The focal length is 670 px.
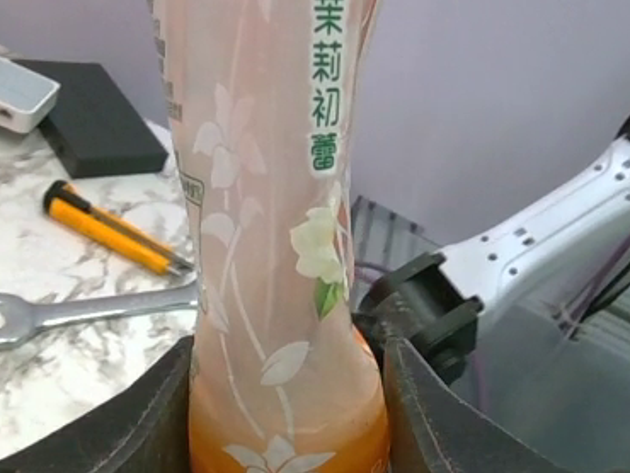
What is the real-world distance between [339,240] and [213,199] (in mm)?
17

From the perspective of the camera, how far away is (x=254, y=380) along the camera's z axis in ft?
0.300

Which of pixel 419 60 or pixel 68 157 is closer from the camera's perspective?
pixel 68 157

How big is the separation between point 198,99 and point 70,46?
74.8cm

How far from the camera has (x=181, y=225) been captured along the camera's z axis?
65.0 centimetres

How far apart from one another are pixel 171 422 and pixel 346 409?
1.26 inches

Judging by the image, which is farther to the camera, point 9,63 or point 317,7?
point 9,63

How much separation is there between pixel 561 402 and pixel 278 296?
69.9 centimetres

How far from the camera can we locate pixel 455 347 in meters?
0.475

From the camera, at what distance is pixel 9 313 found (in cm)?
48.0

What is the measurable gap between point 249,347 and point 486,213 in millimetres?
750

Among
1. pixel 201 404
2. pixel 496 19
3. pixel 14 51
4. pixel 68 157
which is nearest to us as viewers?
pixel 201 404

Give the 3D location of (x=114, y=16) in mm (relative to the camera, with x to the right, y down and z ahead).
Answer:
(-215, -237, 732)

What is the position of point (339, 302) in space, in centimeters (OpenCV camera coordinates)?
(0.3, 0.9, 9.1)

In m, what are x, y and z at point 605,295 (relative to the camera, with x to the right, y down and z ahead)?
(0.353, 0.071, 0.799)

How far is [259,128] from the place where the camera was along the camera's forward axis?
0.081 meters

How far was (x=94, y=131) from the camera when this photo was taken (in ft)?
2.148

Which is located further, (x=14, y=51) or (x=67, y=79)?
(x=14, y=51)

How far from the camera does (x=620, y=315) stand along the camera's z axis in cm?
92.2

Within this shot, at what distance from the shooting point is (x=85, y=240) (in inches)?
22.77

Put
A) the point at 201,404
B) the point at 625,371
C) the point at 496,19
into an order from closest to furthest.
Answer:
the point at 201,404 → the point at 496,19 → the point at 625,371

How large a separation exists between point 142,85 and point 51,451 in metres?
0.729

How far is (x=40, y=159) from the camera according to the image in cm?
63.1
